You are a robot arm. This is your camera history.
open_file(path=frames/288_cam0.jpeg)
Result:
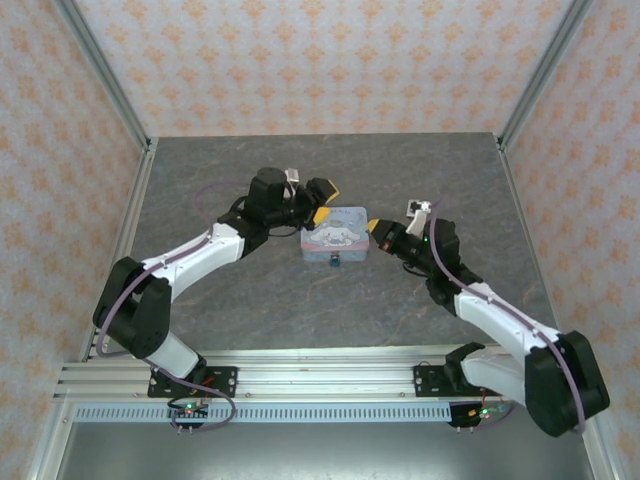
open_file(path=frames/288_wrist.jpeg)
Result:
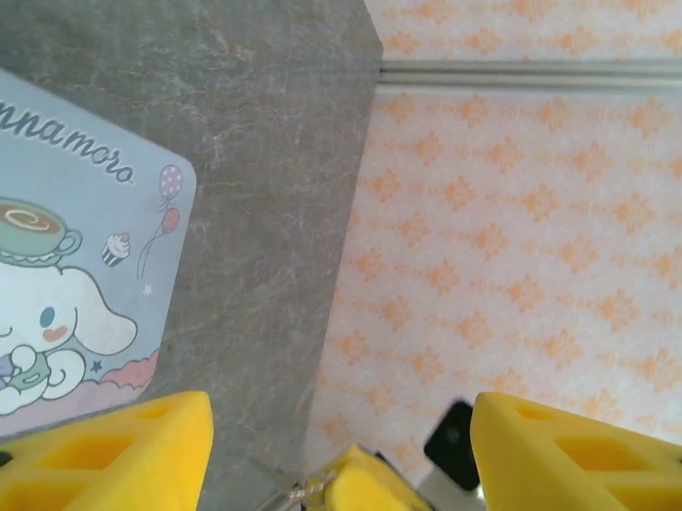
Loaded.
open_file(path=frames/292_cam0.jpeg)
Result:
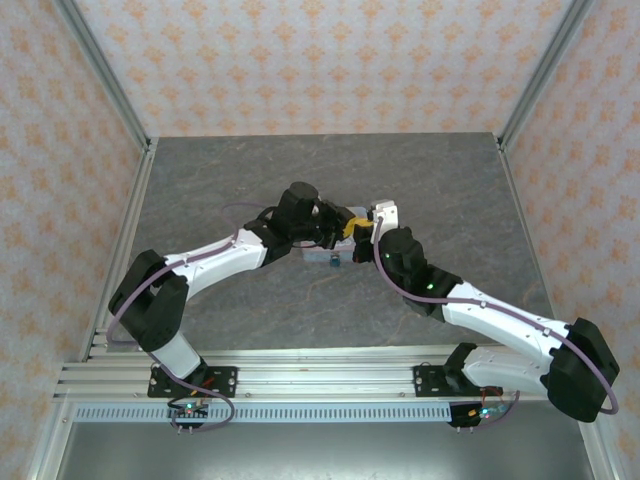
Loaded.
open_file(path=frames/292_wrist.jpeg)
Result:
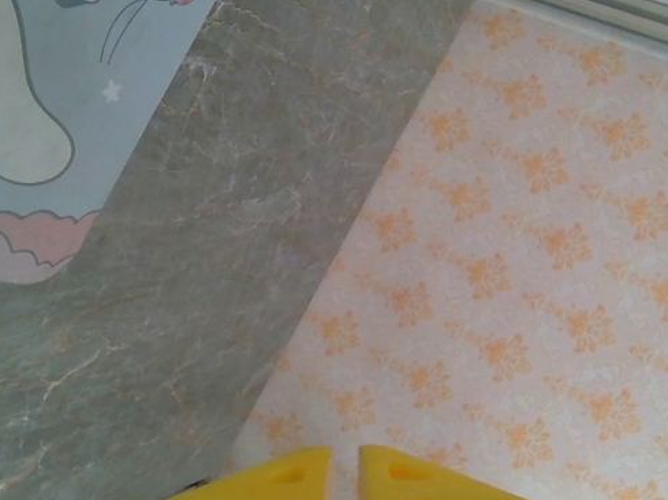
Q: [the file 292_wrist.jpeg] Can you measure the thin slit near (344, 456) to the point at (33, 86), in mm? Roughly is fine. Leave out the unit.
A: 582
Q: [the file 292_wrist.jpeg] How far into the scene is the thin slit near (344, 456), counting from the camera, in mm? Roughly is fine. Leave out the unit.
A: 627
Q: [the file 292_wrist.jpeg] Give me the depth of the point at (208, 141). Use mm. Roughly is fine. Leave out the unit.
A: 317
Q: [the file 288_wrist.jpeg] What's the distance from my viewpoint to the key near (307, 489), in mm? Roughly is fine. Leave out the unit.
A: 183
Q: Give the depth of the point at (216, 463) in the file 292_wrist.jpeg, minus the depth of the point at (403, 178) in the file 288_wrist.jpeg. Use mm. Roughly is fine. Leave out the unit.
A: -131
